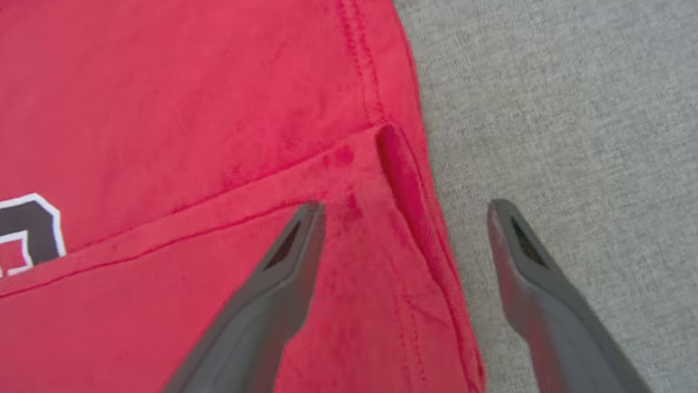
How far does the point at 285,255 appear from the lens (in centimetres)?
9.5

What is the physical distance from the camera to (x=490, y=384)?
129 mm

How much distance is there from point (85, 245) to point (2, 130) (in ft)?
0.222

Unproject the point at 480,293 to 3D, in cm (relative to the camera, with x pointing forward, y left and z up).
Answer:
(13.2, -4.4, -3.3)

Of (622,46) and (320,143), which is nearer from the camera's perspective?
(622,46)

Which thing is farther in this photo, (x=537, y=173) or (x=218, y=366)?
(x=537, y=173)

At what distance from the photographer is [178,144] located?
0.168m

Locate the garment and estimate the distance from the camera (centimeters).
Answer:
[133,77], 17.7 centimeters

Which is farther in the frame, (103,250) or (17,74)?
(17,74)

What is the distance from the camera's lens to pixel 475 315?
13.3 centimetres

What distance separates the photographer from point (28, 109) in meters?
0.192

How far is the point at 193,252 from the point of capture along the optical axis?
162 millimetres

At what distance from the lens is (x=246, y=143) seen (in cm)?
15.9

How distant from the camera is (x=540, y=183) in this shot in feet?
0.395

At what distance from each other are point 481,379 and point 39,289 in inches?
7.01

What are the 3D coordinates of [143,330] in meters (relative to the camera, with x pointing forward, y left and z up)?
(0.168, 0.077, -0.051)

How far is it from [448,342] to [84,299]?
14.3 centimetres

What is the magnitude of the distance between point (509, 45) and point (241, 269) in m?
0.121
